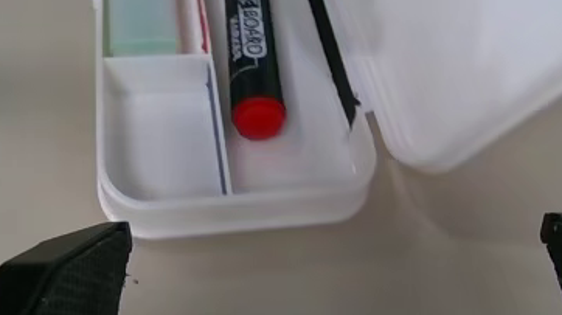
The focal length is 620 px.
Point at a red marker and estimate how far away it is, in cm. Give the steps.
Pixel: (256, 90)
Edge pixels: (227, 24), (271, 21)
Apparent size = sqrt((271 - 227)^2 + (24 - 21)^2) = 44 px
Real size ≈ 1.6 cm
Depth = focal length * real size / apparent size = 620 * 1.6 / 44 = 22.5 cm
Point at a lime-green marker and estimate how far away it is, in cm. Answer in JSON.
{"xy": [142, 10], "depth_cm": 23.1}
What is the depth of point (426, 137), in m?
0.192
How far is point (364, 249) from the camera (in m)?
0.197
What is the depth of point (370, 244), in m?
0.198
